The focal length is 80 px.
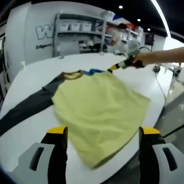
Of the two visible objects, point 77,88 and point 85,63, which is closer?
point 77,88

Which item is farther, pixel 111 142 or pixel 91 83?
pixel 91 83

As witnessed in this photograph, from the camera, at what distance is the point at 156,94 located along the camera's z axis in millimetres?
360

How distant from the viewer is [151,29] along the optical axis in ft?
9.606

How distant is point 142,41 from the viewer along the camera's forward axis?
358.3 centimetres

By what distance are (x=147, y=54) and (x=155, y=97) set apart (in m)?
0.226

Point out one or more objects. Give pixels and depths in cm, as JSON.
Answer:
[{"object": "yellow garment", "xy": [99, 111], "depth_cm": 25.8}, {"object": "collar", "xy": [72, 74], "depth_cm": 46.7}]

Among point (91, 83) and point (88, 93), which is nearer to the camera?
point (88, 93)

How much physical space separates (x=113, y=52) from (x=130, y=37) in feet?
8.485

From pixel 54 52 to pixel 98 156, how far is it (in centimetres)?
282.4

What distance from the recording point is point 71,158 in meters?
0.138

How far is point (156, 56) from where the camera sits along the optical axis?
233mm

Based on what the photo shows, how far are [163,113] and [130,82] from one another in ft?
0.878

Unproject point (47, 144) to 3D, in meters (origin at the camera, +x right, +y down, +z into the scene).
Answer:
(-0.049, 0.054, 0.063)

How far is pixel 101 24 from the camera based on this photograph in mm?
2300

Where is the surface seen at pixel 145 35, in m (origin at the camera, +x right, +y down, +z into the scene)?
(1.458, -1.642, 1.523)

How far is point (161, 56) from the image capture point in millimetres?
219

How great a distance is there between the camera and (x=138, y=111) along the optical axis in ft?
0.849
